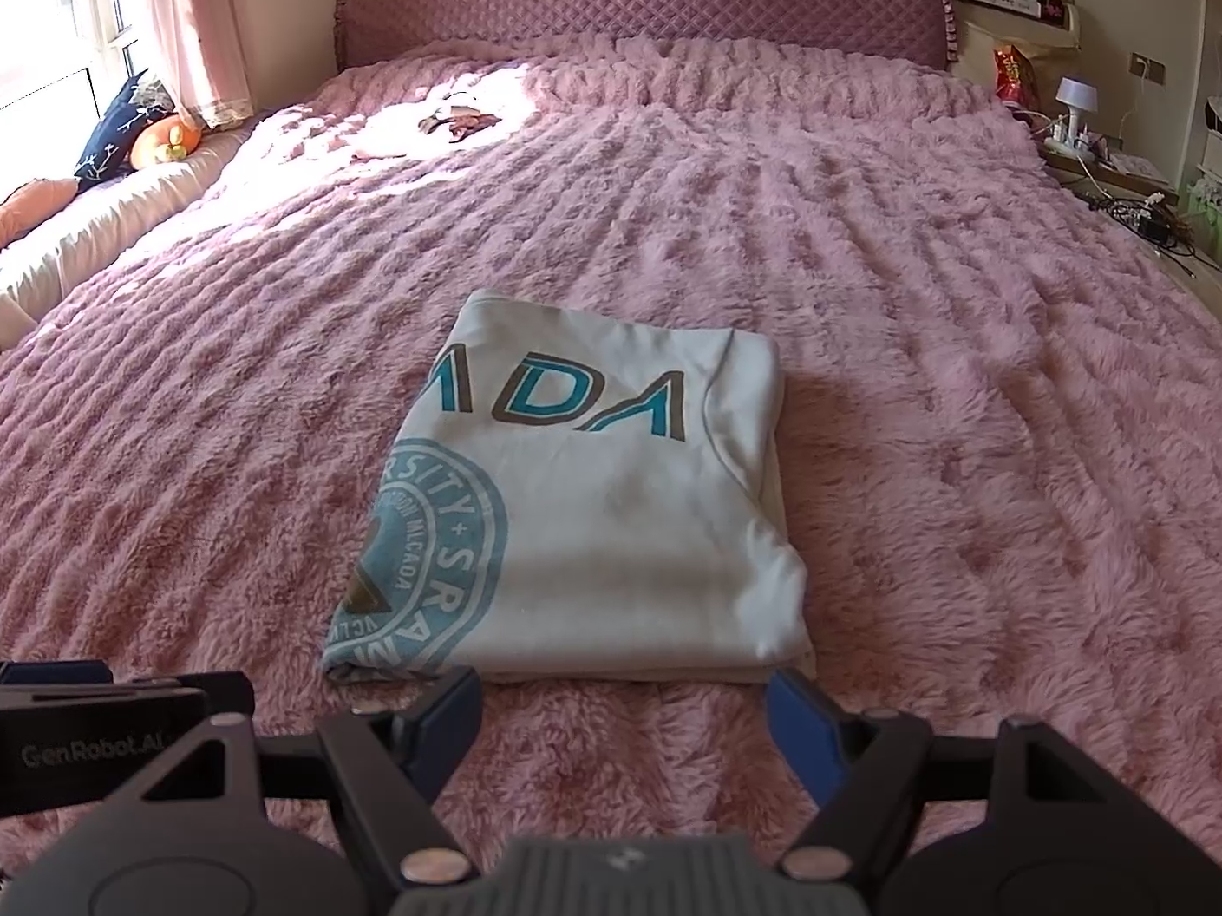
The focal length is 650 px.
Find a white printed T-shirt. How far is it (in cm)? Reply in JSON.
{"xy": [583, 532], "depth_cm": 34.1}
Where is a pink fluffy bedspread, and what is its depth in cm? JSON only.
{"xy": [982, 426], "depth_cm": 40.4}
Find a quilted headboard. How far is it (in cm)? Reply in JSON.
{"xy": [635, 15], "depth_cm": 157.3}
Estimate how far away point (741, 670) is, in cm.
29.8
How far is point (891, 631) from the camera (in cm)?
31.4
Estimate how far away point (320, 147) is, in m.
1.296
